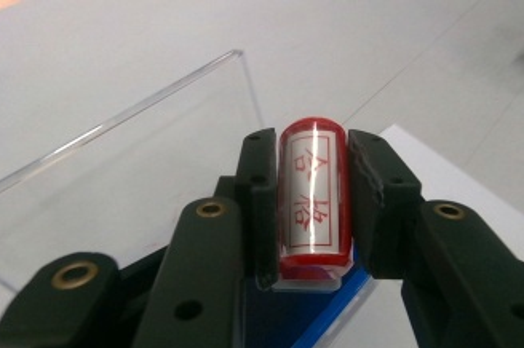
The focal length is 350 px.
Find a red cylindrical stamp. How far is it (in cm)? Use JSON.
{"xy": [313, 208], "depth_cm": 10.1}
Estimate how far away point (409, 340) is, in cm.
19.3
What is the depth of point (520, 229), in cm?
23.6
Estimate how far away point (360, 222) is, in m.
0.098
